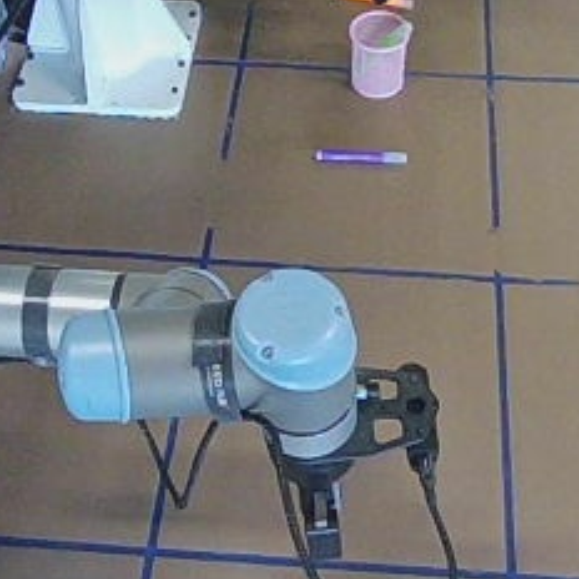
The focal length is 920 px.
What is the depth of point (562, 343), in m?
1.18
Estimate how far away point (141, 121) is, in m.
1.40
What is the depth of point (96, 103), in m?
1.41
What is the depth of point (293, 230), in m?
1.28
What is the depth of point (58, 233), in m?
1.28
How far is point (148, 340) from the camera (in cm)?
59.4
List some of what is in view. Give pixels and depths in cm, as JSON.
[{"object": "pink mesh pen holder", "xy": [378, 53], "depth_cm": 139.6}, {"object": "purple highlighter pen", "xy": [325, 153], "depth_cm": 136.0}]
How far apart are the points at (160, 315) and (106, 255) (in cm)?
68.1
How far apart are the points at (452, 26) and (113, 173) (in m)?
0.62
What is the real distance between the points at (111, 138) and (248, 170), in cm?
22.1
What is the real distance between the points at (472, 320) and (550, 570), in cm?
33.2
